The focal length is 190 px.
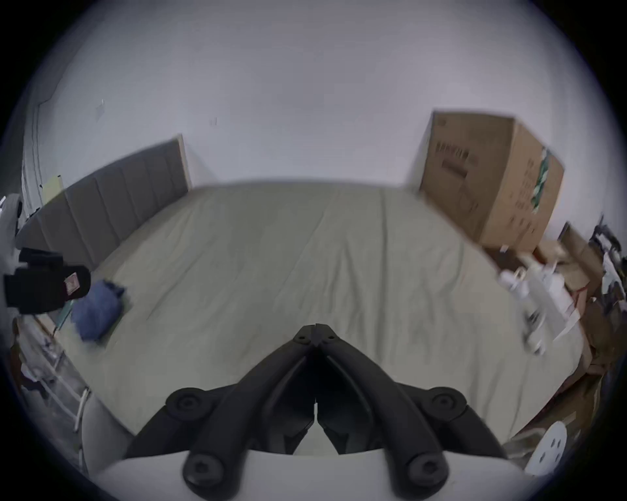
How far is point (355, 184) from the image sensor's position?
96.1 centimetres

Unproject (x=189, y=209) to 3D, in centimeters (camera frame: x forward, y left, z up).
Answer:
(72.7, 57.7, 19.4)

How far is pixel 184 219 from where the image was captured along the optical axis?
25.37 inches

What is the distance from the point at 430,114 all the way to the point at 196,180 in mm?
1501

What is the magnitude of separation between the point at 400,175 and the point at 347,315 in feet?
3.120

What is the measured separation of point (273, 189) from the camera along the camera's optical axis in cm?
87.4

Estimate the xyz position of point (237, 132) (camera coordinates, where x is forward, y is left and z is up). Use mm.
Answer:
(864, 431, 678)

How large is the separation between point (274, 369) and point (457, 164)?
3.116 feet

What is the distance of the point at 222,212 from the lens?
0.677m

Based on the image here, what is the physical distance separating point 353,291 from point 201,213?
2.222ft

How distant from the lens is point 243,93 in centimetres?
72.4

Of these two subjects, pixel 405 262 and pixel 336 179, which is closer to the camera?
pixel 405 262

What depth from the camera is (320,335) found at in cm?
8.9

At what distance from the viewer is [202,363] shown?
235 mm

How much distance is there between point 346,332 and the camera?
0.298 m

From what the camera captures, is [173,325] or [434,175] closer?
[173,325]

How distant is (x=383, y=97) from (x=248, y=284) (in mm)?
1053

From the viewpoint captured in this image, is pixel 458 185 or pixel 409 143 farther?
pixel 409 143

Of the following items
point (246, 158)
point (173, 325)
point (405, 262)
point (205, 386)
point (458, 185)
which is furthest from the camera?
point (246, 158)

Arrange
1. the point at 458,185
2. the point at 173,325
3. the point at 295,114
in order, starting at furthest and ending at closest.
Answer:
the point at 295,114
the point at 458,185
the point at 173,325

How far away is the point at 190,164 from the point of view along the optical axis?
0.975 meters

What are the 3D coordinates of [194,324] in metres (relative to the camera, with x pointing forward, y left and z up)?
(0.293, 0.229, -0.142)

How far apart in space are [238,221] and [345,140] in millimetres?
705
